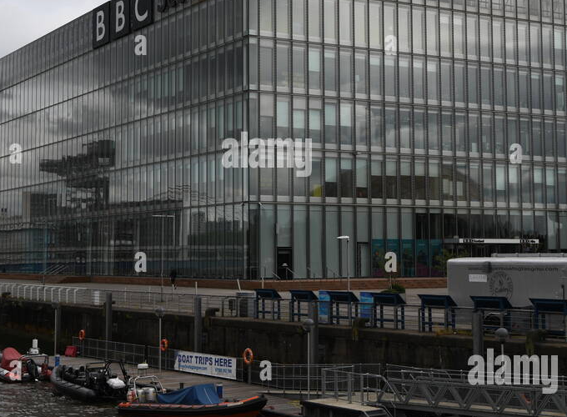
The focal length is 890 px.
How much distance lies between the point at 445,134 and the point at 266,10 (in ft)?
65.8

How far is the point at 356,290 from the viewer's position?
225ft

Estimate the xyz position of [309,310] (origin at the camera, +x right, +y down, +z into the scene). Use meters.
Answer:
(1.18, 4.59, 40.18)

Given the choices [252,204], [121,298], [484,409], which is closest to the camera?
[484,409]

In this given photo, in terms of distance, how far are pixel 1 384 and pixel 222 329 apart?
11.6 metres

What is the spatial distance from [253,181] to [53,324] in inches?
751

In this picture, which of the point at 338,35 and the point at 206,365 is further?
the point at 338,35

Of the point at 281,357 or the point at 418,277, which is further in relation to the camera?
the point at 418,277

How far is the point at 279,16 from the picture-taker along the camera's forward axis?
72.4 metres

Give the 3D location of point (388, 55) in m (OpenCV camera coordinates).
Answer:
(9.16, -13.31, 77.28)

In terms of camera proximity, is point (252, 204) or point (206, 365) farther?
point (252, 204)

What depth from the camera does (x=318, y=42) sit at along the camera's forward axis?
74032 mm

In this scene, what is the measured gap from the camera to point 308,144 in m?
73.0

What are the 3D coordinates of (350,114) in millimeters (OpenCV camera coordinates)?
(5660, -7937, 75121)

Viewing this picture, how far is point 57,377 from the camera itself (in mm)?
42760

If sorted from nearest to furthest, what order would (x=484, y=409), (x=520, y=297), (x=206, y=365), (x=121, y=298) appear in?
1. (x=484, y=409)
2. (x=520, y=297)
3. (x=206, y=365)
4. (x=121, y=298)

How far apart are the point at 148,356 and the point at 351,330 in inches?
638

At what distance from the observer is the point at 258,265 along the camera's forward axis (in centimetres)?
7006

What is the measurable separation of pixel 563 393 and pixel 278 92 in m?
49.0

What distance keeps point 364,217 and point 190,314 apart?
29.8m

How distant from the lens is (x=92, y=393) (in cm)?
3934

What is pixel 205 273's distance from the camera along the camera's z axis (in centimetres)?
7468

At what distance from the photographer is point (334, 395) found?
33416mm
